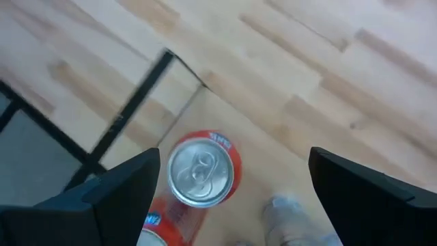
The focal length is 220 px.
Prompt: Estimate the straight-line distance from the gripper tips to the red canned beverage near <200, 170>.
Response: 6.9 cm, roughly.

